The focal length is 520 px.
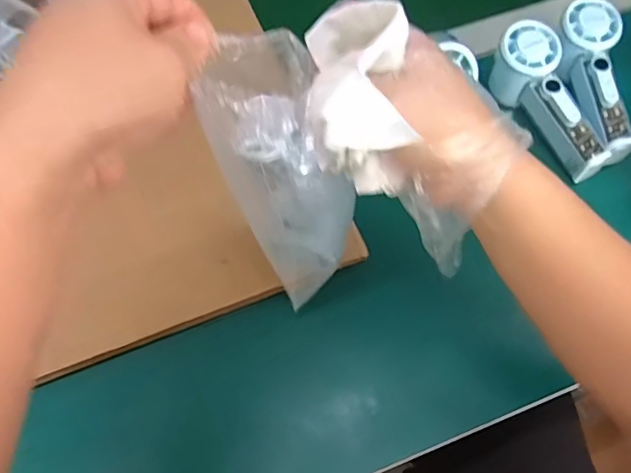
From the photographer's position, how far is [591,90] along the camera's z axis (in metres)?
0.481

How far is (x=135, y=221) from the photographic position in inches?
16.84

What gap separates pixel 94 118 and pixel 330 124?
0.096m

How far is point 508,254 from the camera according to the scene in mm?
307

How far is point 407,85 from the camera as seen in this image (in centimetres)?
27.6

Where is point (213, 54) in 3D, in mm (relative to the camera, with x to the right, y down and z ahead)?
(-50, -93, 303)

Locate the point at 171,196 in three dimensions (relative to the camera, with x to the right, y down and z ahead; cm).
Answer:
(-10.7, -2.7, 43.0)

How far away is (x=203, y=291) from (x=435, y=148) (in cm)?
26.5

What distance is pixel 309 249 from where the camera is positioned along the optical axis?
37.9 centimetres

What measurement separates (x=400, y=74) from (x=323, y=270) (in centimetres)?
17.0

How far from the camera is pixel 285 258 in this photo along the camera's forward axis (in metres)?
0.391

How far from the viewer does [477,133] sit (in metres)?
0.270

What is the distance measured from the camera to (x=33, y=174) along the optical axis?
0.219 m

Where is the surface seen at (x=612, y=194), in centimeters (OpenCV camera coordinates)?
(34.5, -4.8, 56.7)

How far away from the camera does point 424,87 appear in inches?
10.86

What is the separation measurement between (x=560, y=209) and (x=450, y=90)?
0.088 metres

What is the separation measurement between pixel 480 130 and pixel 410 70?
4.7 cm

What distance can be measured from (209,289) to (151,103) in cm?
23.9
